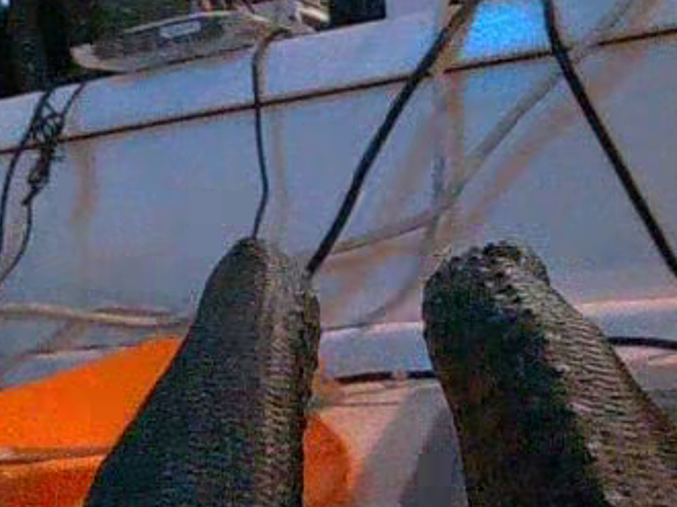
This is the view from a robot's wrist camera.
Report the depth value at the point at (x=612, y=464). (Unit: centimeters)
Approximately 6.3 cm
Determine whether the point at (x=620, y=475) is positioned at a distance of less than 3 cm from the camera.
No
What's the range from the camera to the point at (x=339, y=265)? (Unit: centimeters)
Approximately 54.9 cm
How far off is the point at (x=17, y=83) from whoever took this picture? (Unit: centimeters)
Approximately 64.3 cm
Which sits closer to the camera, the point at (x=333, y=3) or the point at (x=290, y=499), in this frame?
The point at (x=290, y=499)
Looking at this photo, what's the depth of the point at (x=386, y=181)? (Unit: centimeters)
Approximately 52.0 cm
